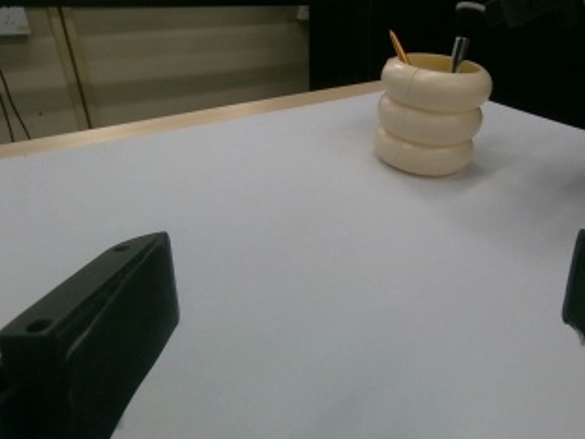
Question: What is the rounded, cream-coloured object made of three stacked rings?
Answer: A pot holding pencils or brushes

Question: Tell me how far into the scene the cream ribbed holder seen at (435, 117) sits, measured from the camera.
Answer: around 35.4 cm

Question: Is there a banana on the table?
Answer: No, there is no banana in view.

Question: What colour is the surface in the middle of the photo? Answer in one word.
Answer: White

